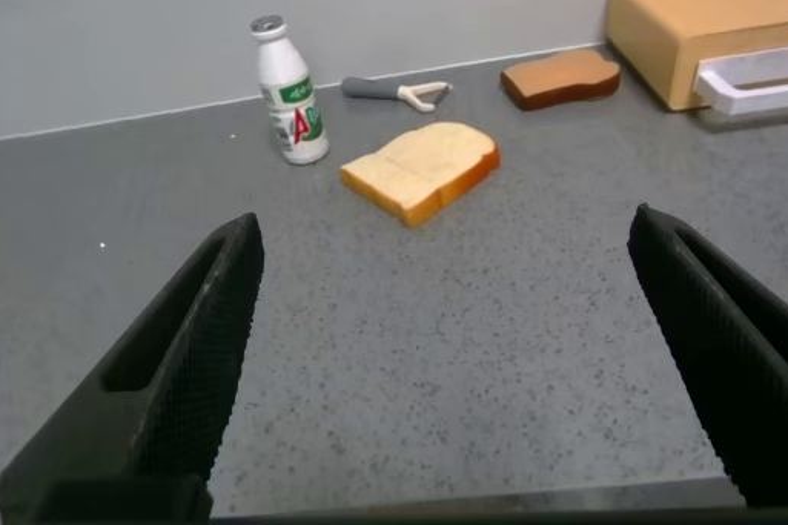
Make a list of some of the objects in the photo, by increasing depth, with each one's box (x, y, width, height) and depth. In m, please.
white bread slice: [341, 123, 158, 104], 0.454 m
white plastic bottle: [250, 15, 79, 149], 0.478 m
brown bread slice: [501, 49, 120, 62], 0.551 m
gray handled peeler: [341, 77, 111, 35], 0.640 m

